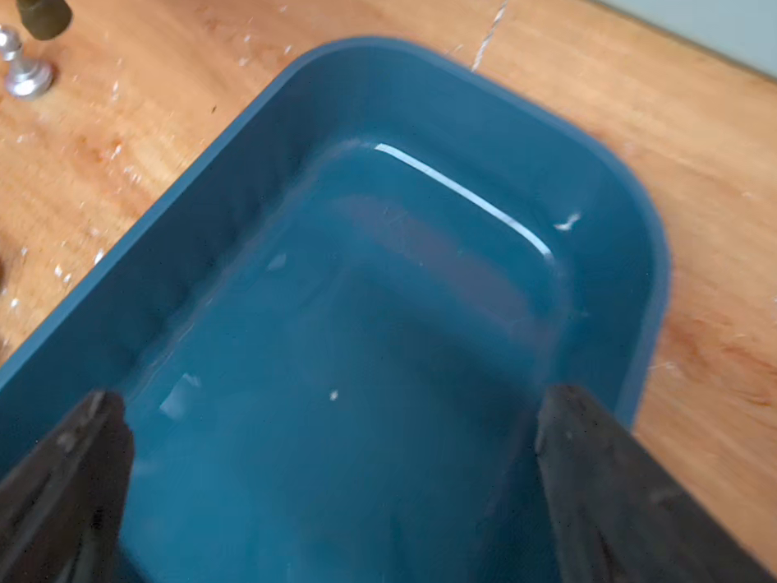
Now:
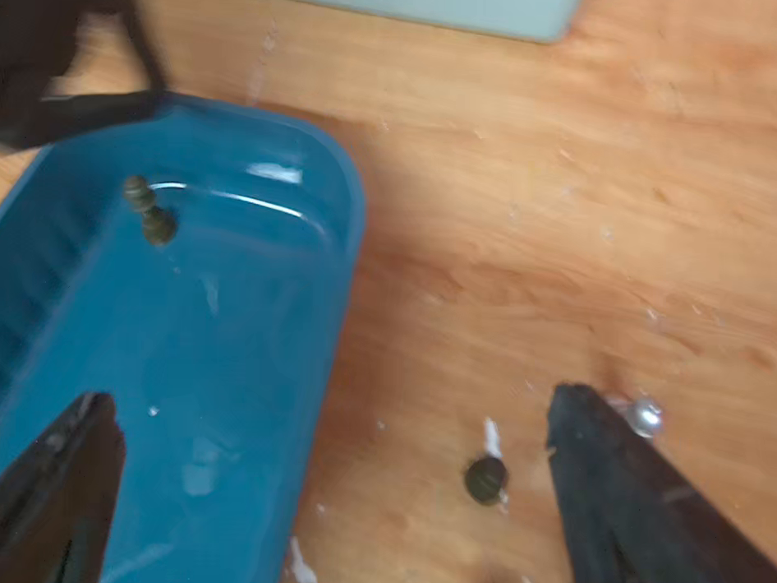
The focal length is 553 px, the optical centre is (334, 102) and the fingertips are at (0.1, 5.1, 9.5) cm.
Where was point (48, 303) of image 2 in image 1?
[243, 233]
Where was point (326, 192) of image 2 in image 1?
[569, 213]
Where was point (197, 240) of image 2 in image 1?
[397, 218]
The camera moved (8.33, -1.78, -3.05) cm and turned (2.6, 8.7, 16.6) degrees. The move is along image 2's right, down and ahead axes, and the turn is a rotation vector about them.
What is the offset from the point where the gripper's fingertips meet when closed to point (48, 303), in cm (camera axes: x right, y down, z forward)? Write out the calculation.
Same point in image 1: (243, 233)
Lens distortion: small
Without the rotation = (243, 233) rotated by (-2.6, -8.7, -16.6) degrees = (201, 298)
Parallax in x = 201 - 48 = 153 px
Pixels from centre = 201 - 334 = -133 px
Depth = (focal length × move right - pixels from centre × move ahead) / parallax = (553 × 8.33 - (-133) × (-3.05)) / 153 = (4606.49 - 405.65) / 153 = 4200.84 / 153 = 27.5 cm
Right of the camera ≈ -14.2 cm
Down from the camera ≈ 9.3 cm
Offset = (right, down, depth) - fingertips = (-14.2, 9.3, 27.5) - (0.1, 5.1, 9.5) = (-14.3, 4.2, 18.0) cm
Would closing now pinch that exact spot? no
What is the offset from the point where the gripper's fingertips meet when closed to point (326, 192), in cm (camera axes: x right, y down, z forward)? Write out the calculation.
Same point in image 1: (569, 213)
Lens distortion: small
Without the rotation = (569, 213) rotated by (-2.6, -8.7, -16.6) degrees = (501, 175)
Parallax in x = 501 - 326 = 175 px
Pixels from centre = 501 - 334 = 167 px
Depth = (focal length × move right - pixels from centre × move ahead) / parallax = (553 × 8.33 - 167 × (-3.05)) / 175 = (4606.49 - (-509.35)) / 175 = 5115.84 / 175 = 29.2 cm
Right of the camera ≈ -0.4 cm
Down from the camera ≈ 4.4 cm
Offset = (right, down, depth) - fingertips = (-0.4, 4.4, 29.2) - (0.1, 5.1, 9.5) = (-0.5, -0.7, 19.7) cm
Would closing now pinch that exact spot? no
